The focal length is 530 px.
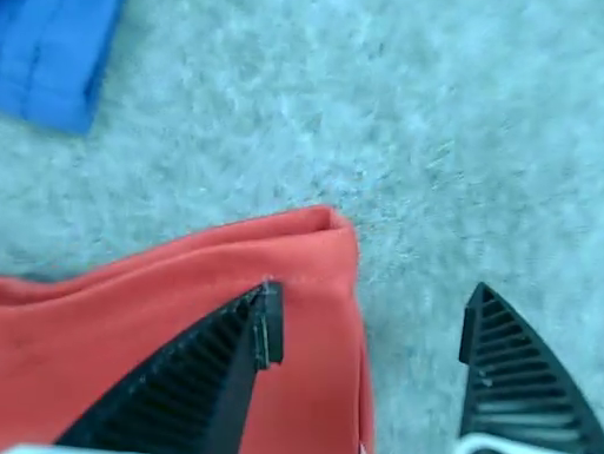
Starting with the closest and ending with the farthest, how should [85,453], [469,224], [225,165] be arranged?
1. [85,453]
2. [225,165]
3. [469,224]

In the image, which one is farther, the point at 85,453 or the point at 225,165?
the point at 225,165

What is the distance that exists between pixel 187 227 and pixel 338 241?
0.04 meters

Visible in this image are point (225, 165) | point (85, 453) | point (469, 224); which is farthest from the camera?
point (469, 224)

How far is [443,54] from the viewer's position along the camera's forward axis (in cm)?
13.5

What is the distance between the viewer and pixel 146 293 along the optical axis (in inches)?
4.86

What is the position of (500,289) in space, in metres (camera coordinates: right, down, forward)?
(0.059, 0.018, 0.160)

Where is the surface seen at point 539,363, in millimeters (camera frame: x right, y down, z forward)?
(43, 25, 99)

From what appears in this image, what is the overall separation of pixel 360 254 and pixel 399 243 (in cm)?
1.1

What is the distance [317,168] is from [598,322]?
0.355ft

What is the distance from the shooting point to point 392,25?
13.0 centimetres

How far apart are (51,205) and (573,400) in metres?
0.11

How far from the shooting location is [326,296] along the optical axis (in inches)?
5.31

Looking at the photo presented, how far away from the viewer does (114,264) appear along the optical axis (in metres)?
0.12

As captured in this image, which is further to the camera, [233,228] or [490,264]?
[490,264]

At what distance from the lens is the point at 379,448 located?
0.539 ft

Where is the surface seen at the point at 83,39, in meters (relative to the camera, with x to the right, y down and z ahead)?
(-0.044, -0.037, 0.106)

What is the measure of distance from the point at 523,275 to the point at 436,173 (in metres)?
0.04

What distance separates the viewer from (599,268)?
16.8 cm

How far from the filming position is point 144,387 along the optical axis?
9.1cm

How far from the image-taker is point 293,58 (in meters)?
0.13

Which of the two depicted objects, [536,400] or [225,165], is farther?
[225,165]

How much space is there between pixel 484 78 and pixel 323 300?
0.07m
